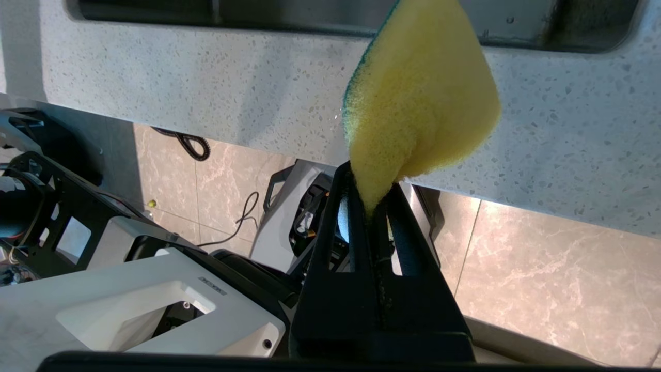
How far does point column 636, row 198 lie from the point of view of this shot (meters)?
0.200
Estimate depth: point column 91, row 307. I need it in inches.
11.1
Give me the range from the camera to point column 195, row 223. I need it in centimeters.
170.1
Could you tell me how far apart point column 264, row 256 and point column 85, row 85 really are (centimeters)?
87.7
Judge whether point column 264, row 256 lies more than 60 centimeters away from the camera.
yes
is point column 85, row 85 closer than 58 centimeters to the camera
yes
